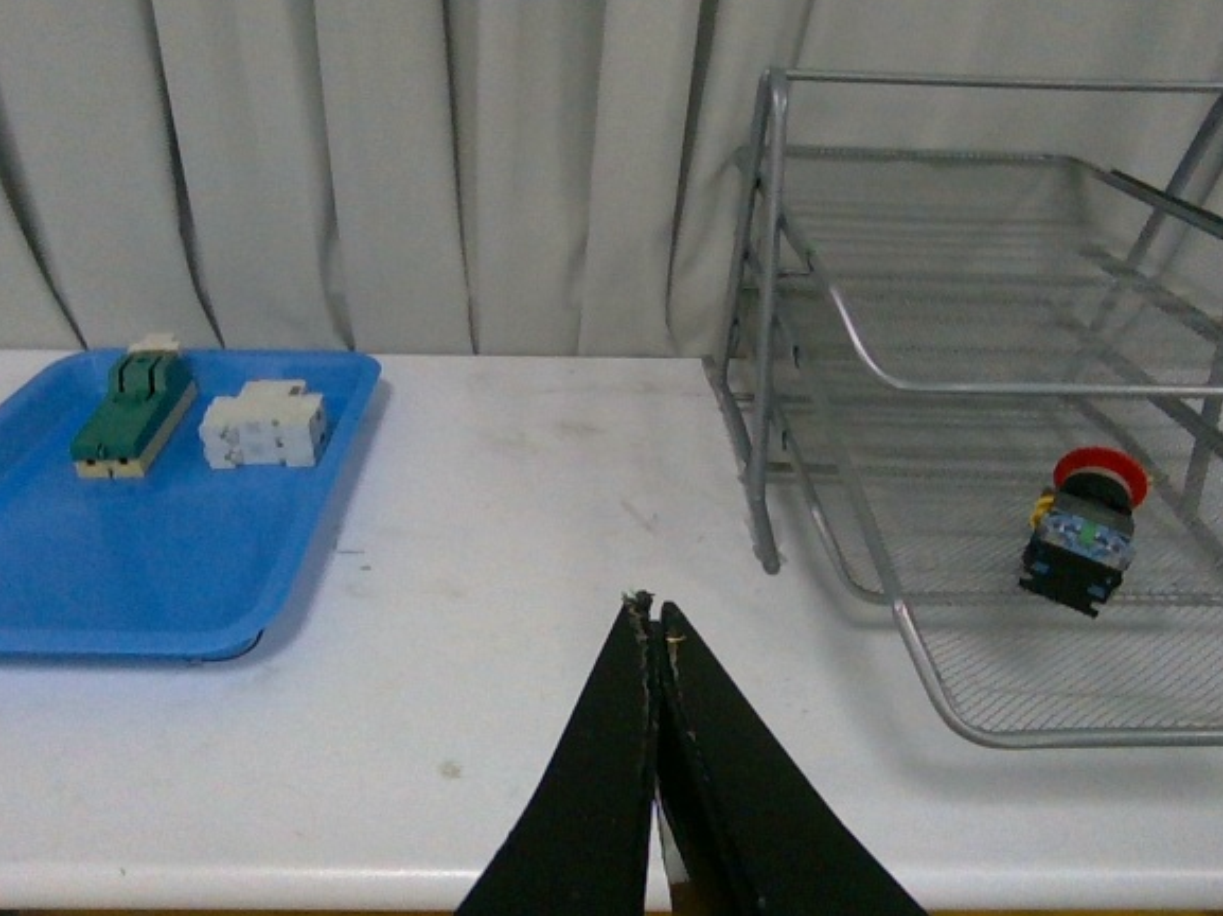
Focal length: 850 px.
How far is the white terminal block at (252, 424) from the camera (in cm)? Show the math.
Actual span: about 8.7 cm
Opposite edges: (200, 426), (327, 422)
Apparent span = sqrt((327 - 200)^2 + (426 - 422)^2) = 127 px
Distance from the camera = focal length * actual span / apparent span = 850 * 8.7 / 127 = 58.2 cm
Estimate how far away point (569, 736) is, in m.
0.075
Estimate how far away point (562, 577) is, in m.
0.512
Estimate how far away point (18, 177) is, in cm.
67.6
